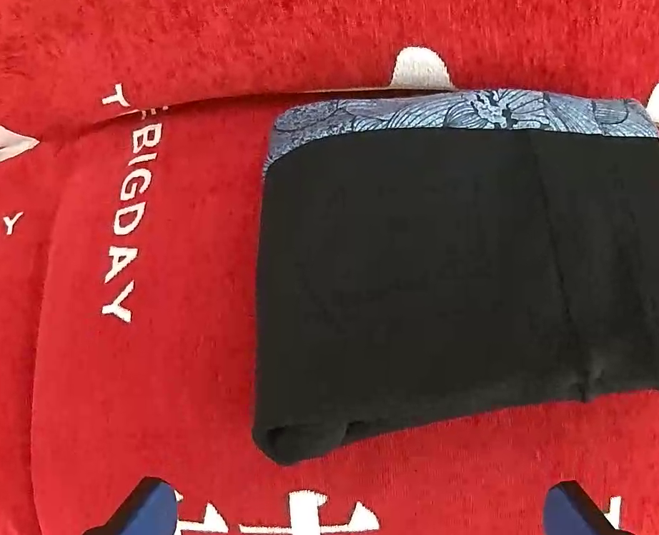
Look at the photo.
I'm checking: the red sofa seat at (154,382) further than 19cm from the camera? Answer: Yes
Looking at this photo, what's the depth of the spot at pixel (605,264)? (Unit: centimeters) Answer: Around 21.1cm
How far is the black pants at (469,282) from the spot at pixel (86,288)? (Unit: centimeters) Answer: Around 31.8cm
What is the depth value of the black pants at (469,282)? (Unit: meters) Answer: Around 0.219m
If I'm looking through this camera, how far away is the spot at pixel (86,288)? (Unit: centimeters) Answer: Around 35.3cm
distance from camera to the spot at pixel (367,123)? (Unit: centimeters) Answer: Around 25.2cm
